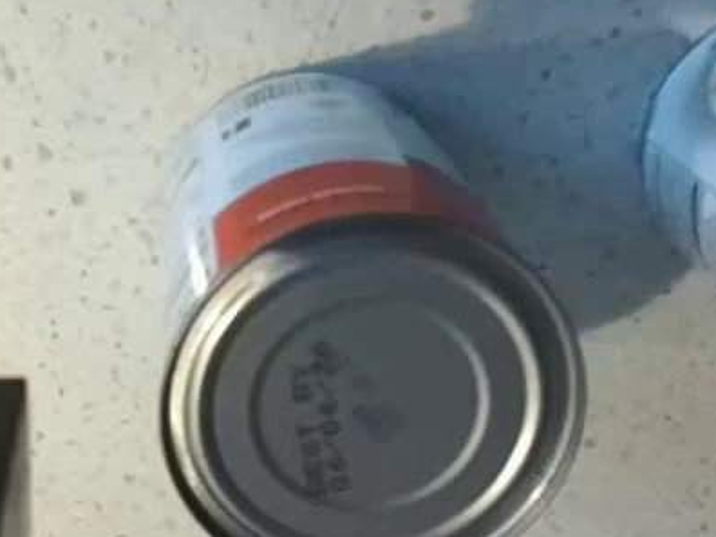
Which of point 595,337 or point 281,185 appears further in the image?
point 595,337

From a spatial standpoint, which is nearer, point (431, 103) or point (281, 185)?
point (281, 185)

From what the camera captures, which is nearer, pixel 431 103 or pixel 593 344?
pixel 431 103

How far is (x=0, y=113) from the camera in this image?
0.317 meters

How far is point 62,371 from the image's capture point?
0.344 m

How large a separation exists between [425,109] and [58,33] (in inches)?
3.61

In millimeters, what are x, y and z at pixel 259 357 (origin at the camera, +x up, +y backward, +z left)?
(-15, -230, 17)

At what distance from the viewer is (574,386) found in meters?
0.242

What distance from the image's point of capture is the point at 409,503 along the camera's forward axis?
0.246m

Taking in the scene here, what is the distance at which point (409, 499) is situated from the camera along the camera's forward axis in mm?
245

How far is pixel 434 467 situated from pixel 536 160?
0.122 m

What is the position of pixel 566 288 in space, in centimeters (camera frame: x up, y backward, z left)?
(-0.5, -35.7, -5.2)

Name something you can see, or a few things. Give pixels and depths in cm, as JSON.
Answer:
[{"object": "red-and-white can", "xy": [373, 355], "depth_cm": 23.4}]

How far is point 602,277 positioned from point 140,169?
0.123 metres

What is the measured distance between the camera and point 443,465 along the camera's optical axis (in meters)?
0.243

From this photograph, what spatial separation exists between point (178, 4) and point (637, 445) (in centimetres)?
17.3

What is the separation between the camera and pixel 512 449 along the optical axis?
0.799 feet

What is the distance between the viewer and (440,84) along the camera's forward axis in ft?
1.091
